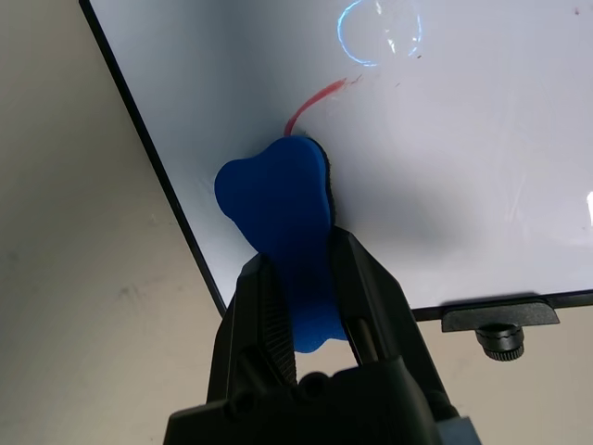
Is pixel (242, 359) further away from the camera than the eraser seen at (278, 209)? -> No
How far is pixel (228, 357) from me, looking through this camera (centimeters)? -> Roughly 9.6 cm
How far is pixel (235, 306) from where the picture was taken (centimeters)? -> Roughly 10.7 cm
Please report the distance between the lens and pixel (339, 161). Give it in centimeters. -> Roughly 13.8 cm
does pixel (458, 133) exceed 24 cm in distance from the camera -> No
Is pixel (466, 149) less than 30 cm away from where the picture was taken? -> Yes
